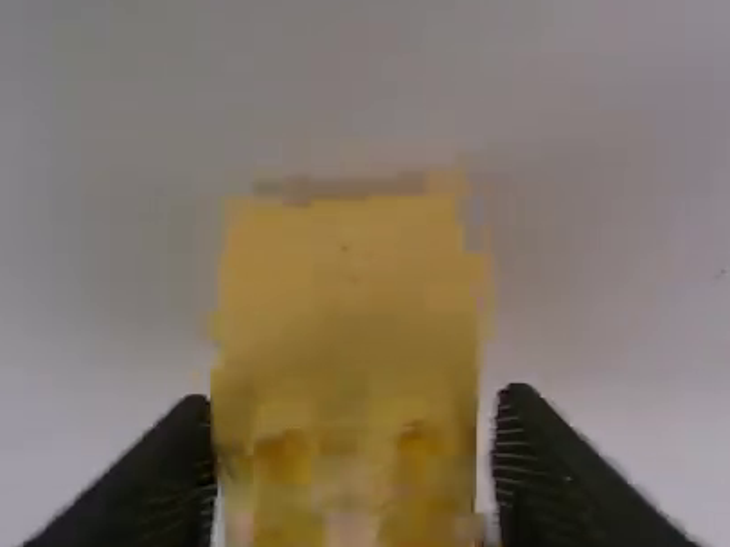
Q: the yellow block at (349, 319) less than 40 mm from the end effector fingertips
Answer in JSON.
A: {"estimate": true}
